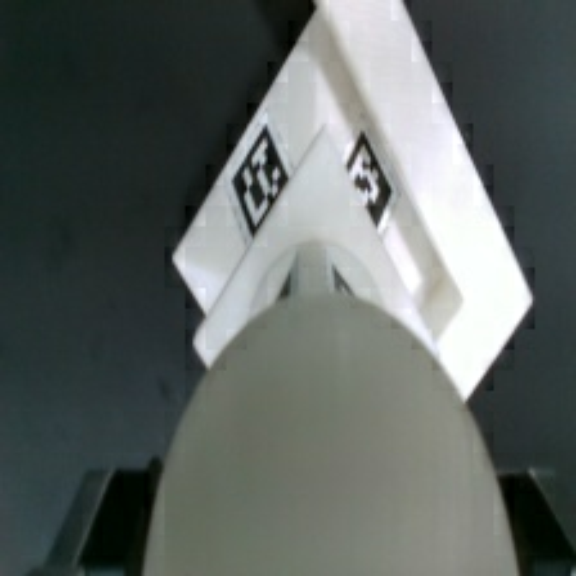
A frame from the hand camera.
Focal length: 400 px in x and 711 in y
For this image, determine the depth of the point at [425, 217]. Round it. Roughly 16 cm.
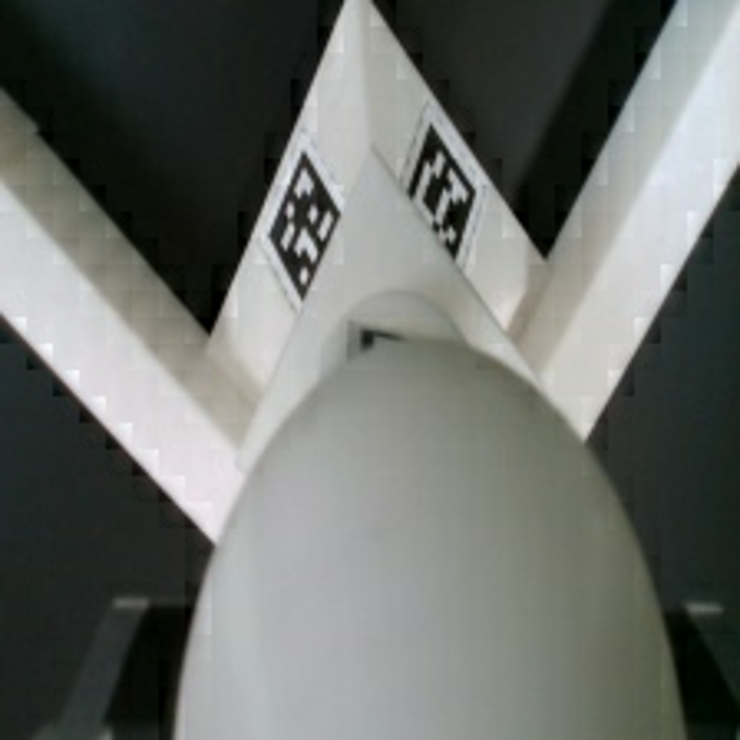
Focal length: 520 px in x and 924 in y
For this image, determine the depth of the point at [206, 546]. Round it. Roughly 21 cm.
